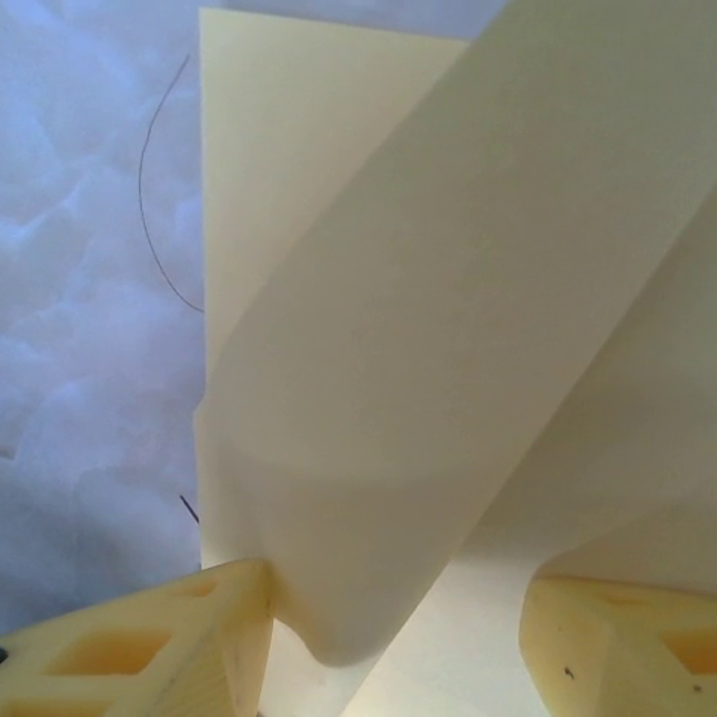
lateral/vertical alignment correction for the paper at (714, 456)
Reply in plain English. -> The sideways and vertical offset from the gripper's axis to the paper at (714, 456) is 3.5 centimeters right and 3.3 centimeters up.
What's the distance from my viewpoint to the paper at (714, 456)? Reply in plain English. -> Seen from the camera, the paper at (714, 456) lies at a depth of 6.9 centimeters.
